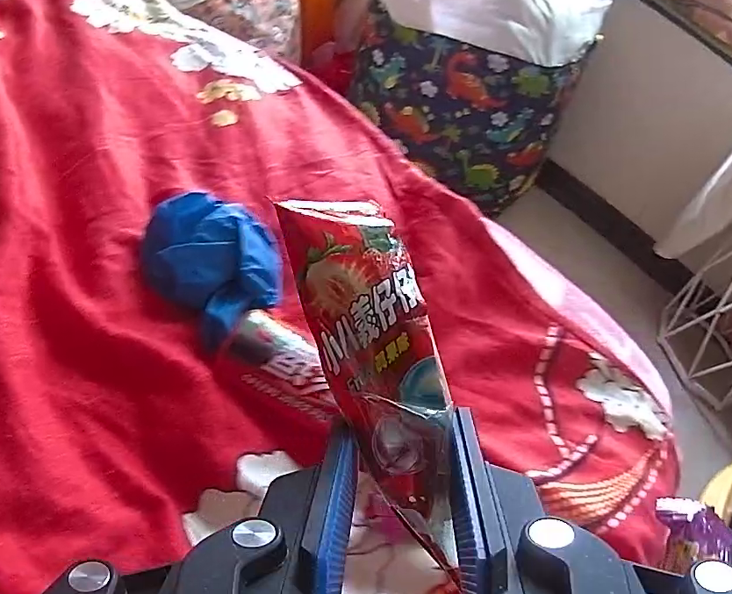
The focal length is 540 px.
- Can you tell if the point at (620, 370) is more than 80 cm away from the camera? (yes/no)
- no
- What's the range from the camera to the point at (492, 160)? Answer in a sentence.
- Relative to the camera, the point at (492, 160) sits at a depth of 116.3 cm.
- Point to a red snack wrapper.
- (369, 325)
